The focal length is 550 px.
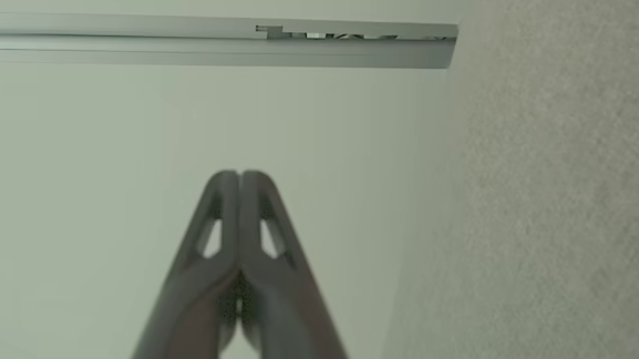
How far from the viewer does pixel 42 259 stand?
0.892 m

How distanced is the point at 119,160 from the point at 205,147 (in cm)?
13.3

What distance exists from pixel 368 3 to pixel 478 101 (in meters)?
0.379

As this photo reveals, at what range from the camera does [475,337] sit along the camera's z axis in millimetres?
333

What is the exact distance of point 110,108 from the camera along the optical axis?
2.406ft

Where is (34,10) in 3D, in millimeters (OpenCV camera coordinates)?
(-363, -217, 645)

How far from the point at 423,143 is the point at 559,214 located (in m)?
0.579

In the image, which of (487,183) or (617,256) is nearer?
(617,256)

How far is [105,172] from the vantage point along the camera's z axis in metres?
0.797

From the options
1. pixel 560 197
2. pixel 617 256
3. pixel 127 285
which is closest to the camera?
pixel 617 256

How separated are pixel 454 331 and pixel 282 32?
18.11 inches

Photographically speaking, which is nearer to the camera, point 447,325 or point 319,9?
point 447,325

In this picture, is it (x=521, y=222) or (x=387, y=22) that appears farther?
(x=387, y=22)

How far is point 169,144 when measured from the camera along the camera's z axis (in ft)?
2.557

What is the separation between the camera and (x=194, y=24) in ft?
2.216

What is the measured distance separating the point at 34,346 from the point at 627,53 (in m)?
1.125

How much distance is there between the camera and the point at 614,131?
0.705 ft

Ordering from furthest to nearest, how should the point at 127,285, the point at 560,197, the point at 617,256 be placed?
the point at 127,285 > the point at 560,197 > the point at 617,256

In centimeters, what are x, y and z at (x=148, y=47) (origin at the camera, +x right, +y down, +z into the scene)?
(-22.4, -17.5, 68.6)

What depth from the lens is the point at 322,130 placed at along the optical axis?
0.794 m

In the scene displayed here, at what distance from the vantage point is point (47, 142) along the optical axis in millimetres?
756

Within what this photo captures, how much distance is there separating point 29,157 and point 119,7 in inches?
11.27

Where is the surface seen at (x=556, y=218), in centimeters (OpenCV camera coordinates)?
(10.3, 1.7, 25.3)
